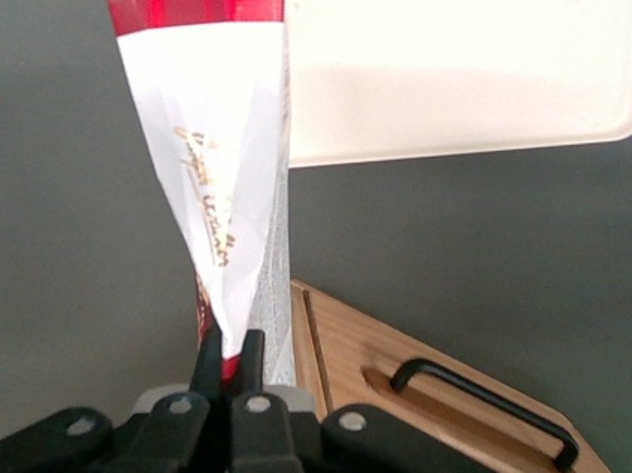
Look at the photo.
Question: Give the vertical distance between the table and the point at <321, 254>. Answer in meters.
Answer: 0.000 meters

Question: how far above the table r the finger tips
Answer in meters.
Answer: 0.354 meters

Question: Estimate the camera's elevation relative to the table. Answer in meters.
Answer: 0.498 meters

